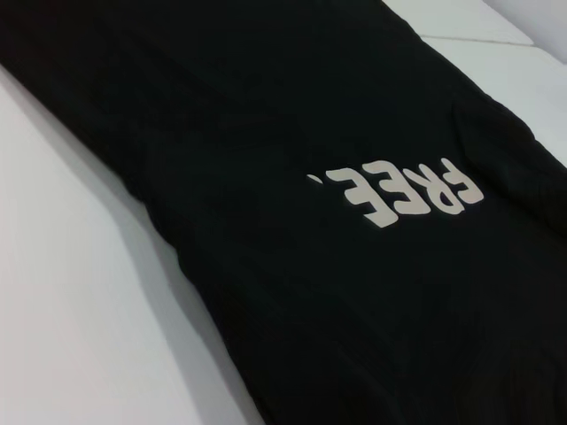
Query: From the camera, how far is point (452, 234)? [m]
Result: I'd say 0.383 m.
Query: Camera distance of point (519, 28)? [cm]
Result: 97.1 cm.
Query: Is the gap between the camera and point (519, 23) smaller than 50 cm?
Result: No
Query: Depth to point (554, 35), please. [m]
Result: 0.936 m.
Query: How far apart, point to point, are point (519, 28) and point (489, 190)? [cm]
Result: Best guess: 65.3 cm.
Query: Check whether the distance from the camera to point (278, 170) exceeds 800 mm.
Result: No
